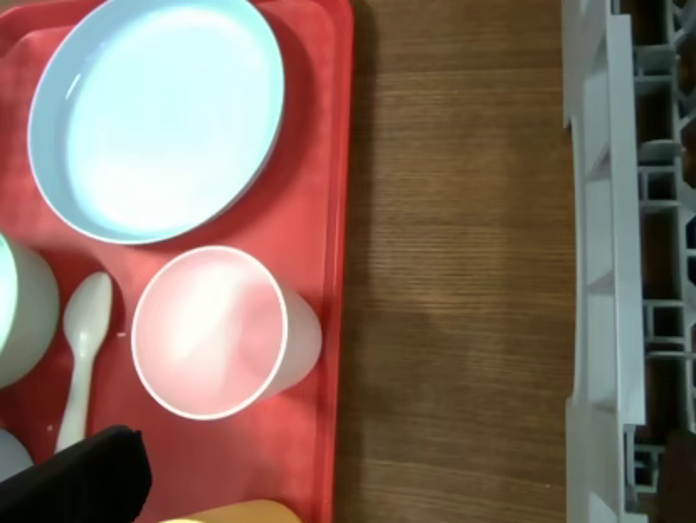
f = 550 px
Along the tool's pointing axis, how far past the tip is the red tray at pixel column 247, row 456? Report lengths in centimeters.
Roughly 16 cm.
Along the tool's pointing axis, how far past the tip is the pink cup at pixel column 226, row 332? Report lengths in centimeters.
Roughly 19 cm.
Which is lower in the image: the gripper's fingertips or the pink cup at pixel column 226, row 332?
The gripper's fingertips.
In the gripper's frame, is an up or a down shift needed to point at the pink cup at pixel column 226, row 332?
Down.
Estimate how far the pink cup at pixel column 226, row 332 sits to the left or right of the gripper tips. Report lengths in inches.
Left 4 in.
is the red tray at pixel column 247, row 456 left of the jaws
Yes.
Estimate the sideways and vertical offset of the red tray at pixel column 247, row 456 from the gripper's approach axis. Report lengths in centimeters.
Left 9 cm; down 16 cm.
